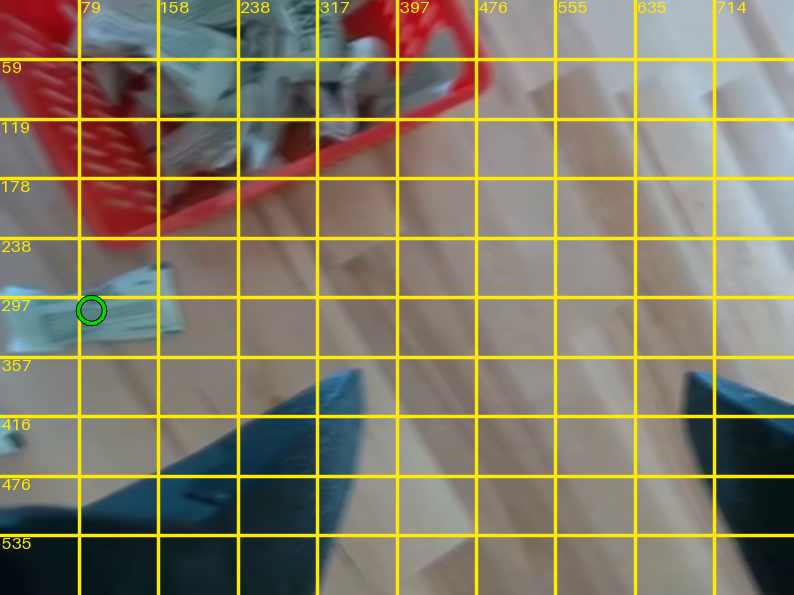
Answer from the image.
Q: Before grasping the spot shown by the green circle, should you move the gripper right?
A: Nope.
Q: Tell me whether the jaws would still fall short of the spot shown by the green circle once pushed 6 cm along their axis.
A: Yep.
